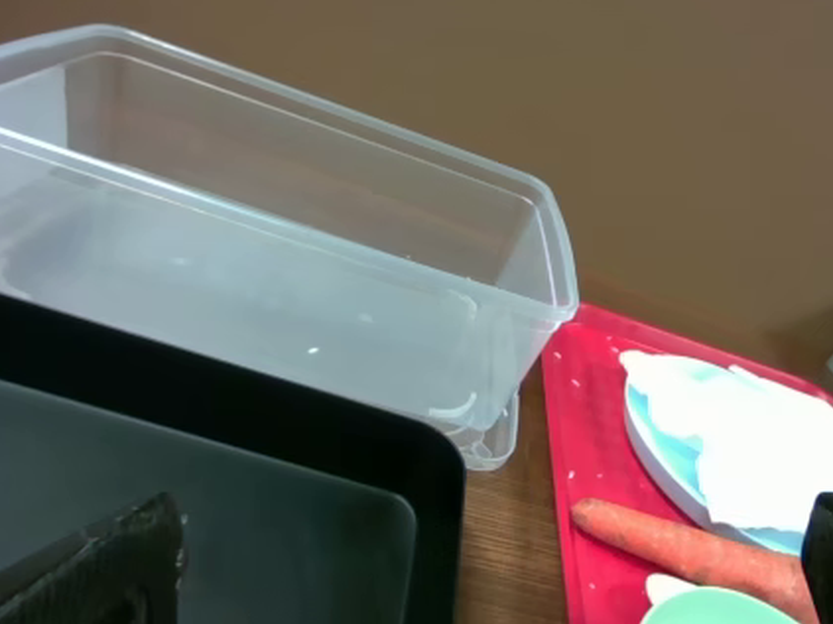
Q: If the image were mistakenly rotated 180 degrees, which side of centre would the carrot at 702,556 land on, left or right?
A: Left
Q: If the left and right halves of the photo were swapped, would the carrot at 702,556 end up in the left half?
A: Yes
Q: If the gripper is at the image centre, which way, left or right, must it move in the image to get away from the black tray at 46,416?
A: Right
